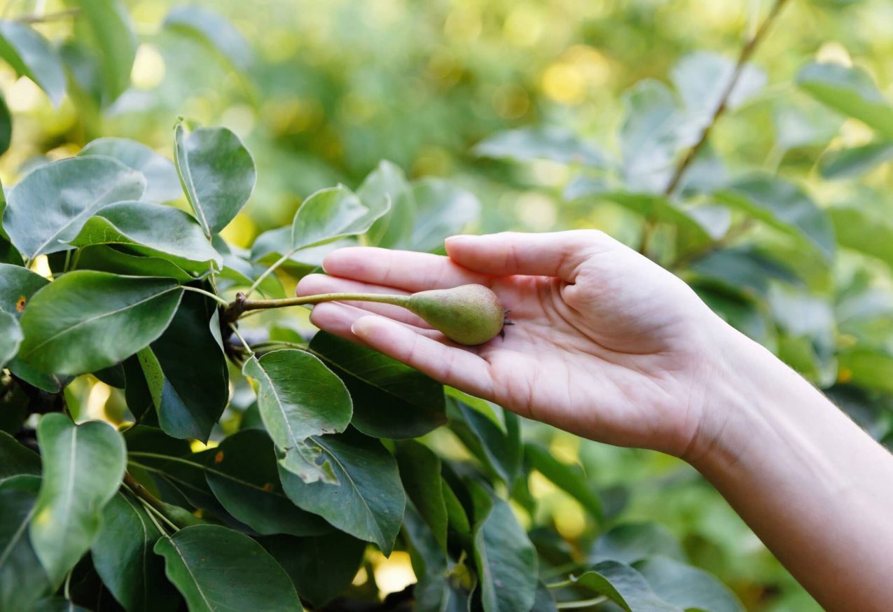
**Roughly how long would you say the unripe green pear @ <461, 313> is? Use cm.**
4.6 centimeters.

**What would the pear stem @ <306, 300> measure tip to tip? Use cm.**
7.9 centimeters.

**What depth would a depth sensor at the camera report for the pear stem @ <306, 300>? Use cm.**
47.7 centimeters.

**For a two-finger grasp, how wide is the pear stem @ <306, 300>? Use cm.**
0.3 centimeters.

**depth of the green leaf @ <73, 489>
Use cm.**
37.4 centimeters.

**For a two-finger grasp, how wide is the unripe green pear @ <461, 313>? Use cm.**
2.6 centimeters.

